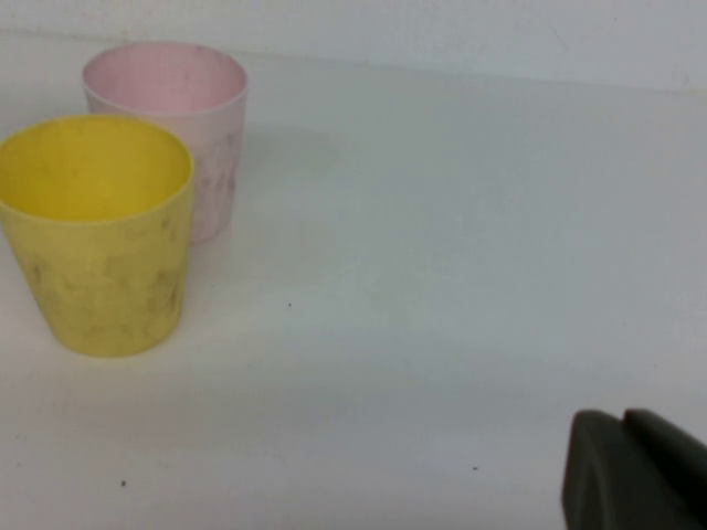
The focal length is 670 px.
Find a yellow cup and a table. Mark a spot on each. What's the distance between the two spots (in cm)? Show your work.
Yellow cup: pixel (97, 232), depth ≈ 23.5 cm
Table: pixel (442, 221), depth ≈ 40.2 cm
Difference in the image plane ≈ 14.4 cm
Depth difference = 40.2 - 23.5 = 16.7 cm
Total distance = √(difference in the image plane² + depth difference²) = √(14.4² + 16.7²) = 22.1 cm
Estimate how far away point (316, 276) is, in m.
0.352
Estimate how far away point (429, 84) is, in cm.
54.1
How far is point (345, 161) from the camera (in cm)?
44.0
